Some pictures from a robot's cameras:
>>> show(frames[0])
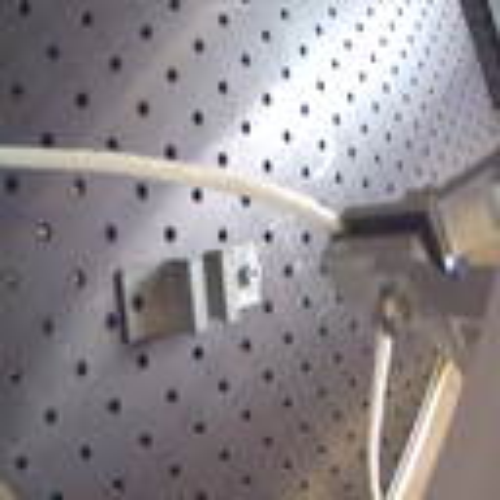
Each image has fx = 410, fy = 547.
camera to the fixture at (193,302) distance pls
about 205mm
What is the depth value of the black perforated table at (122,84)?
about 209mm
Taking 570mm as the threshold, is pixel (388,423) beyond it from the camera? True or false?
false
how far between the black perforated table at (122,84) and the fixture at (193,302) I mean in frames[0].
about 97mm
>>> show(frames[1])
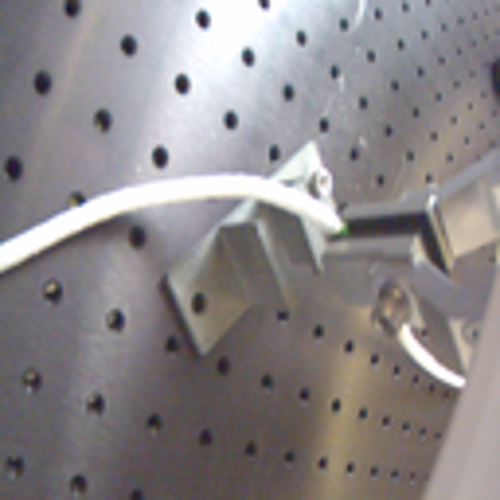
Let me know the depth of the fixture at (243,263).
about 162mm
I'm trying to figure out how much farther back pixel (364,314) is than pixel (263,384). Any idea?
about 30mm
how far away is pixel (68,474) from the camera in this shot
about 134mm
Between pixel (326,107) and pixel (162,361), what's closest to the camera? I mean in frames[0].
pixel (162,361)
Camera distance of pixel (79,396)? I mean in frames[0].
about 196mm
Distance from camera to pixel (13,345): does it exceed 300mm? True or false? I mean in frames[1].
false
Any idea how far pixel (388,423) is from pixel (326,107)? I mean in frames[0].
about 220mm
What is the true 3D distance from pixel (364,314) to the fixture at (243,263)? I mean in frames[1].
about 93mm
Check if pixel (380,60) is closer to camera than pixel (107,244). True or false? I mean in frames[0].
false
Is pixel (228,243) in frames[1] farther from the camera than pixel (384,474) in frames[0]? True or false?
false
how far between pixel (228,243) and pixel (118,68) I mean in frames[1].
about 67mm
